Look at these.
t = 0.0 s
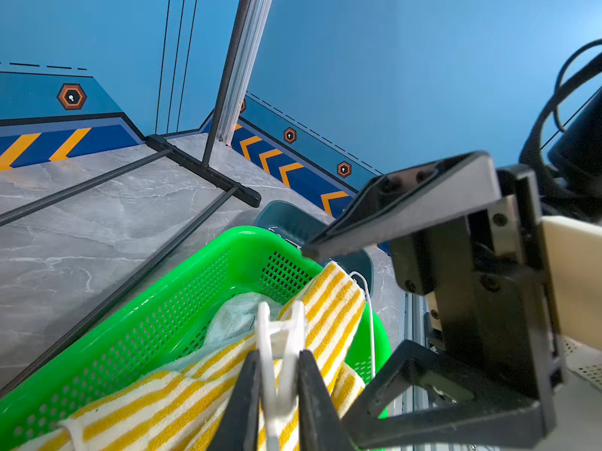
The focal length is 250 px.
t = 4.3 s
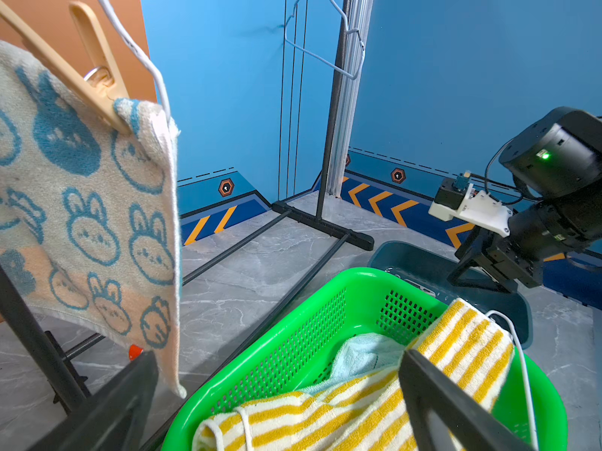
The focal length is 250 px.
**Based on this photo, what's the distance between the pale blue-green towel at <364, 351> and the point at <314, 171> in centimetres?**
61.8 cm.

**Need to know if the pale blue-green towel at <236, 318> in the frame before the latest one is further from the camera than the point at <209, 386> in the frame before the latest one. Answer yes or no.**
Yes.

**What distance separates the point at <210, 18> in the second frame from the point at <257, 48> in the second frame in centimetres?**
12.3 cm.

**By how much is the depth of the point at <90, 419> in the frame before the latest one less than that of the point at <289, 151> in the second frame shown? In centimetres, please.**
59.9 cm.

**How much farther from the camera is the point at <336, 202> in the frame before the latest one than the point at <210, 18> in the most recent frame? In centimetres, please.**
36.9 cm.

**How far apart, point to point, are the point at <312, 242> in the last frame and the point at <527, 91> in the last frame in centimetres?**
56.0 cm.

